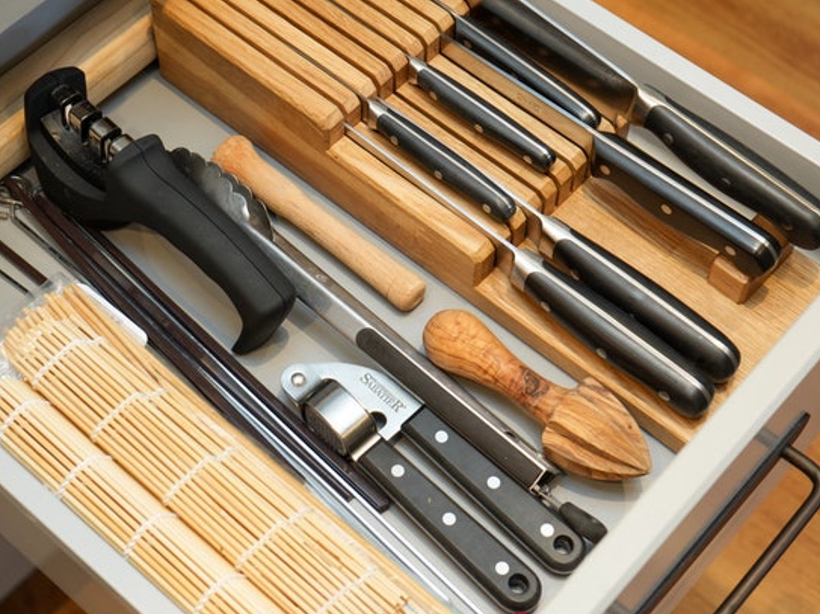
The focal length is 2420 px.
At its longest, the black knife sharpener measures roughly 19 centimeters.
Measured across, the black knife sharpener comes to 5 centimeters.
